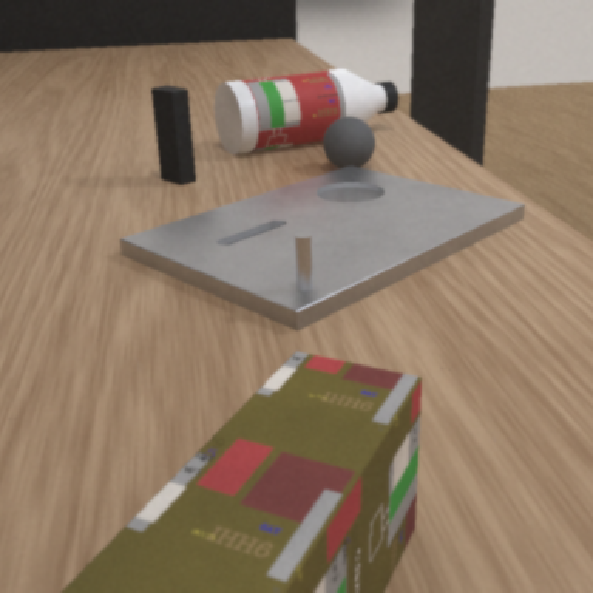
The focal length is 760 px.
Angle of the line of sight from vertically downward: 65°
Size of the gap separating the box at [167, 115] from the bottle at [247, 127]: 6.7 centimeters
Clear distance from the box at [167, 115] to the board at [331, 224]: 9.1 centimeters
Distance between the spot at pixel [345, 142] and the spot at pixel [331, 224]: 14.9 centimeters
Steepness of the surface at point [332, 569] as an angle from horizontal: 90°
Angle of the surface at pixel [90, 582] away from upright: 90°
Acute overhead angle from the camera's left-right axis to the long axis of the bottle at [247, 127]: 28°
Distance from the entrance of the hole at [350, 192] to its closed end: 0.4 centimeters
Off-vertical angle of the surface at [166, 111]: 0°
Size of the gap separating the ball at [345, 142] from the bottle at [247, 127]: 5.2 centimeters
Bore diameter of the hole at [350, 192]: 4.8 centimeters
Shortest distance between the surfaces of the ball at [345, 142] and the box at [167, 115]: 10.6 centimeters
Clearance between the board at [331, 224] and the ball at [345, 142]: 1.0 centimeters
